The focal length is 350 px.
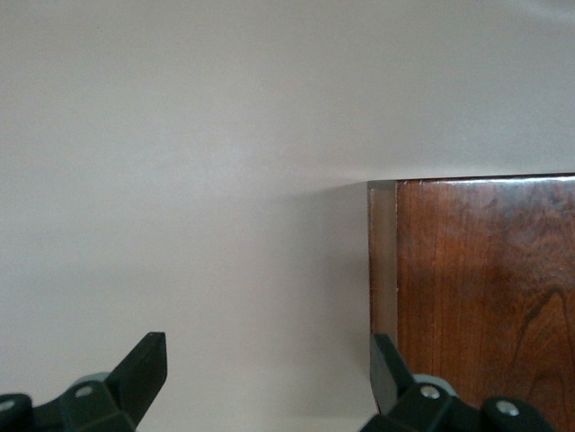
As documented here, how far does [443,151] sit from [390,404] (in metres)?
0.51

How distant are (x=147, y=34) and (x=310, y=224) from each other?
0.41 meters

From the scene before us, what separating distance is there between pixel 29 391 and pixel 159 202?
1.474 feet

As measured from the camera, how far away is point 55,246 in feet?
2.04

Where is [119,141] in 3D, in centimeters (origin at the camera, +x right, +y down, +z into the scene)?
(-29.4, -13.4, 59.4)

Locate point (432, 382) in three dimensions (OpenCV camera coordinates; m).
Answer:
(0.055, 0.063, 0.134)

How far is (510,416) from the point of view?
3.62 inches

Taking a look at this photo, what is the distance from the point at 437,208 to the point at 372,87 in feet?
0.92

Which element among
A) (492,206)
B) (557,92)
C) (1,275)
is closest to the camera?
(492,206)

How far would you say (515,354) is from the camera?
35.9 centimetres

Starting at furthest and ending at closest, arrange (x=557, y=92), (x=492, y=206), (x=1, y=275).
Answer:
(x=1, y=275) → (x=557, y=92) → (x=492, y=206)

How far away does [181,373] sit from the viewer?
0.63m

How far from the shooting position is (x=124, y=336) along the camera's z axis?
0.63 meters

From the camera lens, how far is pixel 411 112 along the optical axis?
547mm

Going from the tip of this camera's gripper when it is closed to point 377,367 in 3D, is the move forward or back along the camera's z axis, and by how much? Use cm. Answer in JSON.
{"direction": "back", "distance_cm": 2.2}

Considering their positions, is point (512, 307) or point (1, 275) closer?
point (512, 307)

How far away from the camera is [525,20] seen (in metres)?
0.52

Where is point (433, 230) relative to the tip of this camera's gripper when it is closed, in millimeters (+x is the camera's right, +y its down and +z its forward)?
(156, -51, 190)

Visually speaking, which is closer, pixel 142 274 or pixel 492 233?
pixel 492 233

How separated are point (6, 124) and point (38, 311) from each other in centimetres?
34.0

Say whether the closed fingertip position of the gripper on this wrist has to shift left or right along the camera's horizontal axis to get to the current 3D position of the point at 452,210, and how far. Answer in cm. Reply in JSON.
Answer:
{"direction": "right", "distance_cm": 17.4}

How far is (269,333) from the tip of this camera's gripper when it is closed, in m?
0.46

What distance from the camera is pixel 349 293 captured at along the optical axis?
58.5cm

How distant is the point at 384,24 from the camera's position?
537 millimetres

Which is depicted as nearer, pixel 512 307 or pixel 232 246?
pixel 512 307

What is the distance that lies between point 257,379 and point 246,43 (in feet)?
1.87

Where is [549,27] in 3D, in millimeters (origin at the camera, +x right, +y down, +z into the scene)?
(387, -287, 518)
